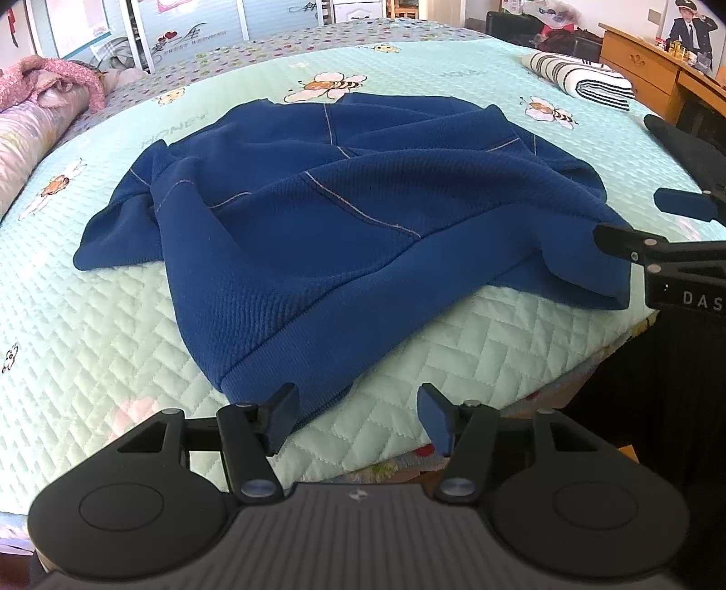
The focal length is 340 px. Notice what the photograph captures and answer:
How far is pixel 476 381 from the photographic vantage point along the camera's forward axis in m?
0.18

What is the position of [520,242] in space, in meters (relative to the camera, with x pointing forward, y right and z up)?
(0.214, 0.114, 0.046)

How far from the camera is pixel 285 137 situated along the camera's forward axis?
36.0cm

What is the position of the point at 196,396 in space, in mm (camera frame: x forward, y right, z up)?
(186, -98, -54)

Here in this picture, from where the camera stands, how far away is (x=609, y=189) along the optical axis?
0.960ft

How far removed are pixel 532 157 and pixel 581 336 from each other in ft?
0.61

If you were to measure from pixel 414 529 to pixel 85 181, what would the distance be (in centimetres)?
64.9

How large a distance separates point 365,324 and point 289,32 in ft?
5.12

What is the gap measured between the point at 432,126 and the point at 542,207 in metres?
0.17

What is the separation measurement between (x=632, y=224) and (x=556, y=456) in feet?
1.08

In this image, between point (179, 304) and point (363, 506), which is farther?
point (179, 304)

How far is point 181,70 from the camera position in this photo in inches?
35.30

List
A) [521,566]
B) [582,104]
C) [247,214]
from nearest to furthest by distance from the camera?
[521,566] < [247,214] < [582,104]

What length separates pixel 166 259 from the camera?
228 millimetres

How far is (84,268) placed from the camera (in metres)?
0.27

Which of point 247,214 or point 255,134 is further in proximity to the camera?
point 255,134

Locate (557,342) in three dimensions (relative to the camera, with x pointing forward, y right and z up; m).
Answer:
(0.195, 0.133, -0.023)

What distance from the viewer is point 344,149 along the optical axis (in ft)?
0.99

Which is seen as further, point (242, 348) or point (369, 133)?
point (369, 133)

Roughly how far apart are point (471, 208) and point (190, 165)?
0.908 feet

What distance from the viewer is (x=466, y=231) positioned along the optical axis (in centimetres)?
21.7

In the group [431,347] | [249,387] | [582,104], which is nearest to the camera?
[249,387]

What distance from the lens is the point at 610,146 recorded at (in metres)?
0.36
